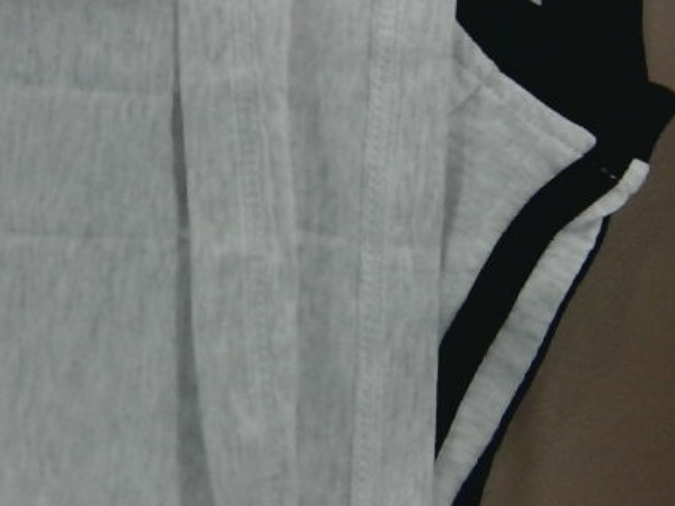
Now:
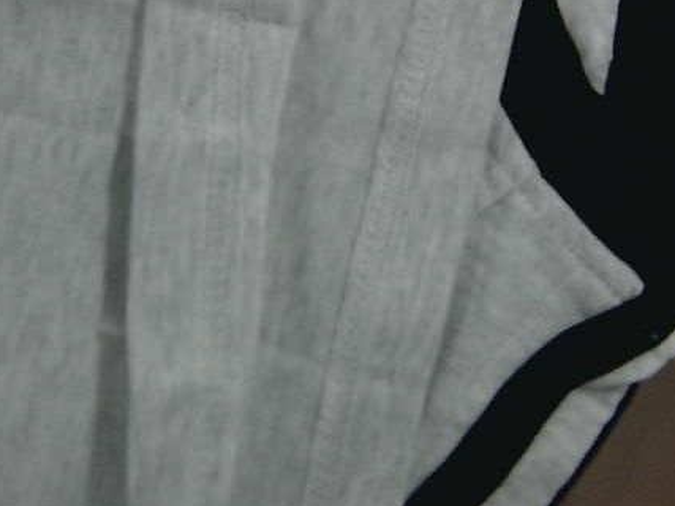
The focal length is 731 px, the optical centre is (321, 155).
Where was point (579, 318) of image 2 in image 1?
[551, 175]
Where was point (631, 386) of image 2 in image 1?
[604, 220]
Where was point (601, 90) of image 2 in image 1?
[538, 2]
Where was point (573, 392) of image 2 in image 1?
[558, 234]
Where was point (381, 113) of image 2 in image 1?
[367, 43]
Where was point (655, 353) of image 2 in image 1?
[617, 190]
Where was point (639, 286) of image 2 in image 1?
[592, 140]
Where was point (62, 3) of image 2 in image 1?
[119, 4]
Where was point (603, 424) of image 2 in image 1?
[587, 253]
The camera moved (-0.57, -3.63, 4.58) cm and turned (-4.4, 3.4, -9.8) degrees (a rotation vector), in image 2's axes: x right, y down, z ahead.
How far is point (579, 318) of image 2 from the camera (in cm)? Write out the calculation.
Match in image 1: (551, 175)
Lens distortion: small
Corrected for the turn = (551, 175) rotated by (4.4, -3.4, 9.8) degrees = (502, 154)
Parallax in y = 154 - 318 = -164 px
Pixels from centre = 154 - 155 = -1 px
Depth = (focal length * move down - pixels from centre * move ahead) / parallax = (731 * (-3.63) - (-1) * 4.58) / (-164) = (-2653.53 - (-4.58)) / (-164) = -2648.95 / (-164) = 16.2 cm
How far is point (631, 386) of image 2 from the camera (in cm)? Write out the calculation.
Match in image 1: (604, 220)
Lens distortion: small
Corrected for the turn = (604, 220) rotated by (4.4, -3.4, 9.8) degrees = (544, 205)
Parallax in y = 205 - 386 = -181 px
Pixels from centre = 205 - 155 = 50 px
Depth = (focal length * move down - pixels from centre * move ahead) / parallax = (731 * (-3.63) - 50 * 4.58) / (-181) = (-2653.53 - 229) / (-181) = -2882.53 / (-181) = 15.9 cm
